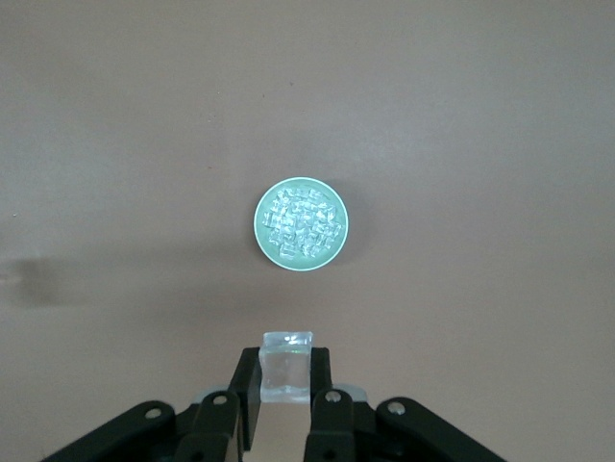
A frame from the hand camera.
If I'm setting the pale green bowl at pixel (302, 264) down, will it need more room than the ice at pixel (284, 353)?
1. yes
2. no
=> 1
Is it a mistake to think the ice is smaller in real life than the pale green bowl at pixel (302, 264)?
1. no
2. yes
=> 1
